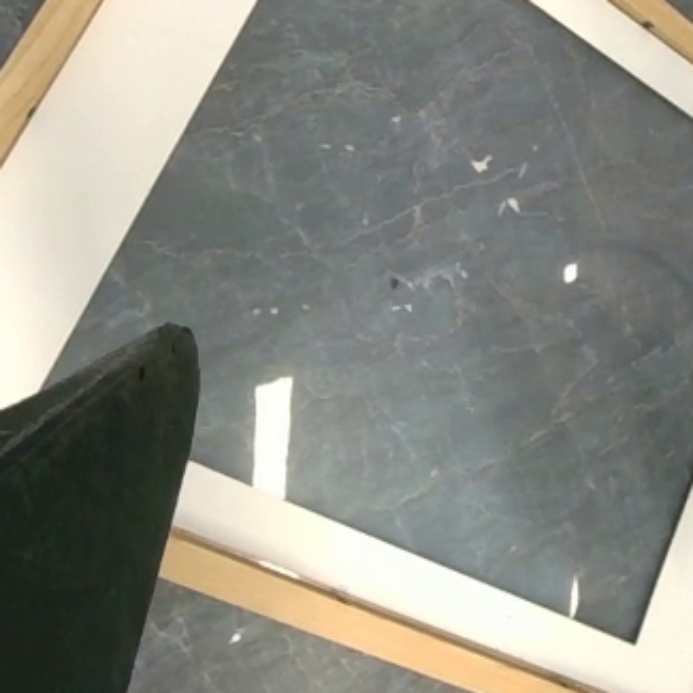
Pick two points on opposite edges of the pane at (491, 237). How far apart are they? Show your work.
True size ~ 25.5 cm
Edge pixels: (335, 519), (595, 52)
Size in pixels = sqrt((595 - 335)**2 + (519 - 52)**2) = 534 px
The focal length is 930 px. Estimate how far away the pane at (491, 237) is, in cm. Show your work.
Distance from the camera = focal length * true size / size in pixels = 930 * 25.5 / 534 = 44.4 cm
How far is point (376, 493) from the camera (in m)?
0.401
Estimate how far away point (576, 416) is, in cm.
45.0
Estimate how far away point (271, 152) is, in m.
0.388
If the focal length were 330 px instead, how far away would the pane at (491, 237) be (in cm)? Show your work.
Distance from the camera = focal length * true size / size in pixels = 330 * 25.5 / 534 = 15.8 cm
